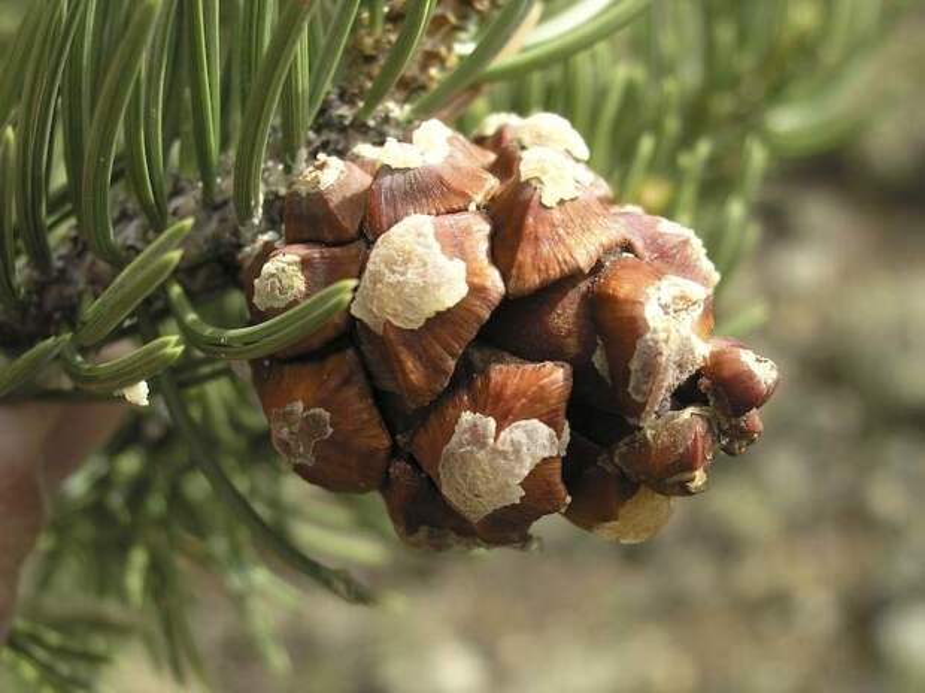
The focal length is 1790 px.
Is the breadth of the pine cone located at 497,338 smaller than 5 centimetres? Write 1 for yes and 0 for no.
1
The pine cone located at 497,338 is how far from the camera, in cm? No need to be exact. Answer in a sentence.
The pine cone located at 497,338 has a depth from the camera of 15 centimetres.
